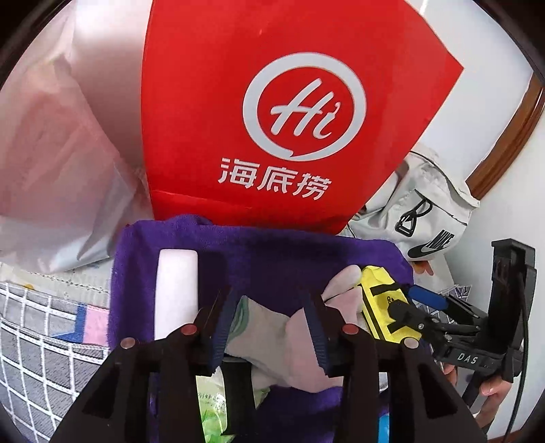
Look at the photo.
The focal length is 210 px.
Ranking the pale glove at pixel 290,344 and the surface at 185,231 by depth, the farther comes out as the surface at 185,231.
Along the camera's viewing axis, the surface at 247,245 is 20.6 cm out.
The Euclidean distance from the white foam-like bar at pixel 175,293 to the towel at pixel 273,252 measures 11.7 cm.
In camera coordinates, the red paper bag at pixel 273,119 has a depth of 12.4 cm.
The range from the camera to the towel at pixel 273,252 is 22.1 cm.
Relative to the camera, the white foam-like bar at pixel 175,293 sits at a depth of 12.6 cm.
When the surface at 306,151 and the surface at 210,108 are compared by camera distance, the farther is the surface at 306,151.
